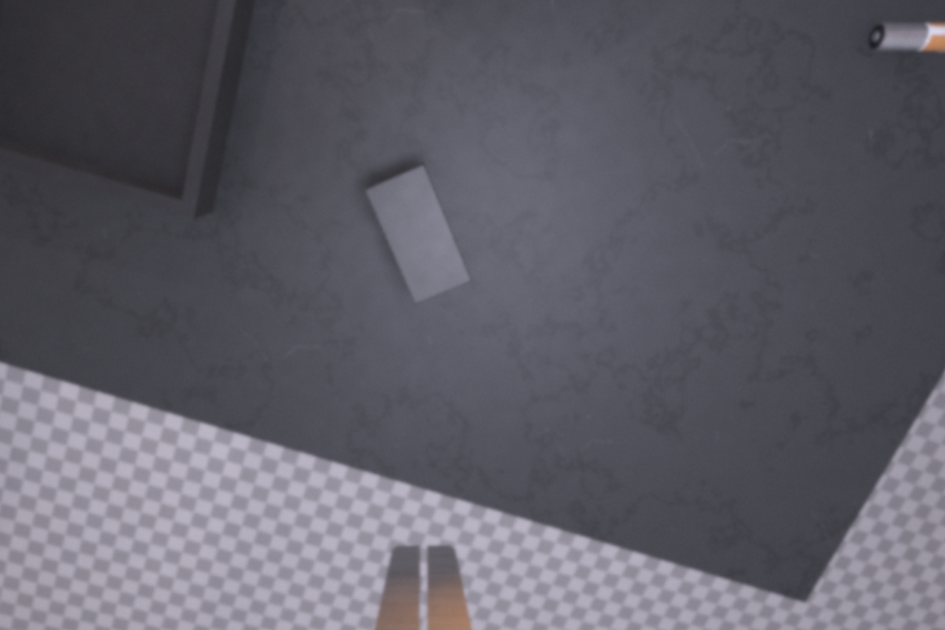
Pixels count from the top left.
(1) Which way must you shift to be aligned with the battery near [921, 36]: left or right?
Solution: right
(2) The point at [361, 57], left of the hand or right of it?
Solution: left
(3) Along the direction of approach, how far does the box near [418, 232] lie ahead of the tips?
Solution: 266 mm
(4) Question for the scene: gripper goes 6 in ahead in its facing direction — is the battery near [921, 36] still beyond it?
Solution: yep
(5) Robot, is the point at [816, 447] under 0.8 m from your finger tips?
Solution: yep
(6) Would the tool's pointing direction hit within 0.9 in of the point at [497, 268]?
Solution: nope
